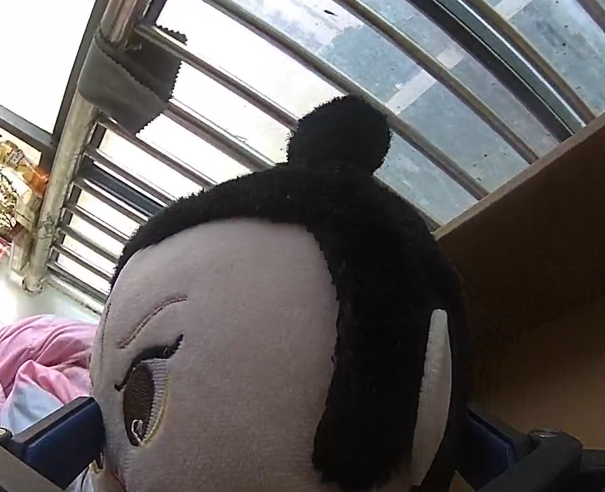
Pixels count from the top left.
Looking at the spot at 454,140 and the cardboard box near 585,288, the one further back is the spot at 454,140.
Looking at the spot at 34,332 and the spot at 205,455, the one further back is the spot at 34,332.
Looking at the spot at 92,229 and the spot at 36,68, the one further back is the spot at 92,229.
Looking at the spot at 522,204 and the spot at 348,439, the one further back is the spot at 522,204.
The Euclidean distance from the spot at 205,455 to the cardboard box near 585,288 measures 28.7 cm.
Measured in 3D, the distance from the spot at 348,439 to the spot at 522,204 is 22.0 cm.
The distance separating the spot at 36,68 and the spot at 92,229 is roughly 43.9 cm.
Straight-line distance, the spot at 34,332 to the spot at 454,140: 68.4 cm.
